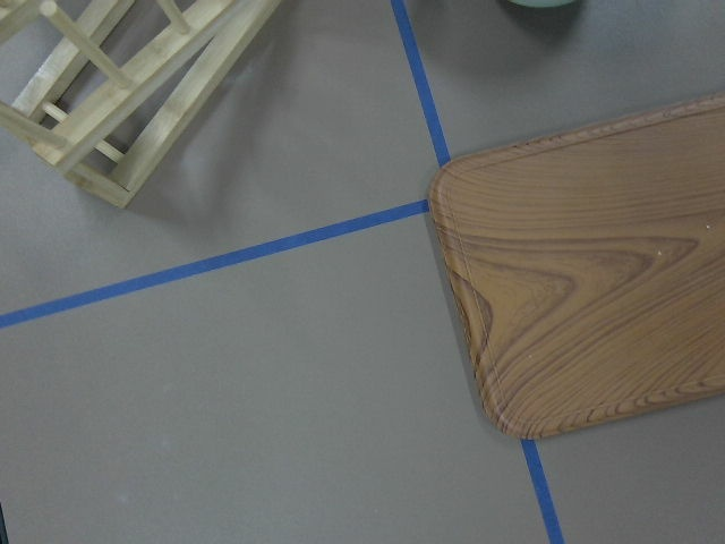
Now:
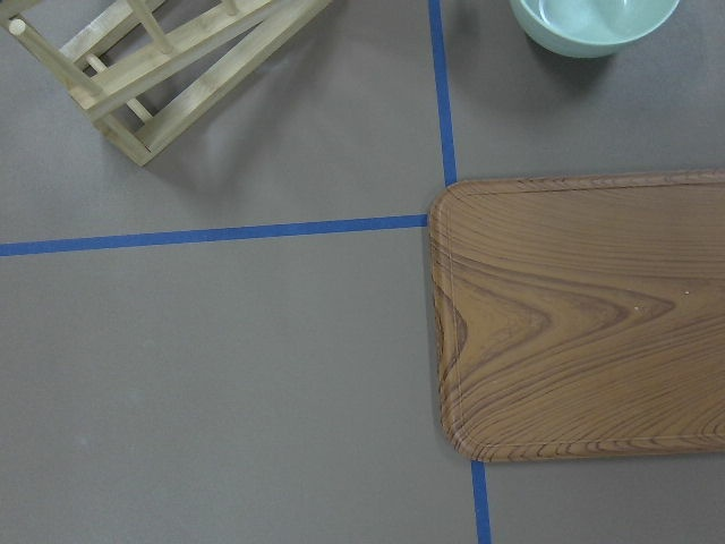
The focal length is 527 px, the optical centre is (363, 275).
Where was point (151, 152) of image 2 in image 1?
[130, 192]
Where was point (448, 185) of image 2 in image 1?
[442, 165]
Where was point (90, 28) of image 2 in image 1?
[39, 76]
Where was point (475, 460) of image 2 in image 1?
[525, 439]
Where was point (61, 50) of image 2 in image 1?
[14, 104]
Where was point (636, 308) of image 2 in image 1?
[659, 253]
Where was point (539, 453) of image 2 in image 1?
[589, 419]
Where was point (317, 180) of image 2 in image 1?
[307, 186]
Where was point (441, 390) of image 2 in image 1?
[477, 375]
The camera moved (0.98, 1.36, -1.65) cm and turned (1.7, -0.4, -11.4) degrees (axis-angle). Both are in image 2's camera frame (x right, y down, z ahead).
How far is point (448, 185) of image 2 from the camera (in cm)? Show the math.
In image 1: (442, 165)
Lens distortion: small
With the camera's turn undone = (442, 165) rotated by (-1.7, 0.4, 11.4) degrees = (464, 199)
Parallax in x = 464 - 448 = 16 px
Pixels from centre = 464 - 363 = 101 px
Depth = (focal length * move right - pixels from centre * move ahead) / parallax = (527 * 0.98 - 101 * (-1.65)) / 16 = (516.46 - (-166.65)) / 16 = 683.11 / 16 = 42.7 cm
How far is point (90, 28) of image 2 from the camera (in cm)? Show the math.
In image 1: (39, 76)
Lens distortion: small
With the camera's turn undone = (39, 76) rotated by (-1.7, 0.4, 11.4) degrees = (91, 36)
Parallax in y = 36 - 28 = 8 px, too small to triangulate
Estimated depth: about 44.3 cm
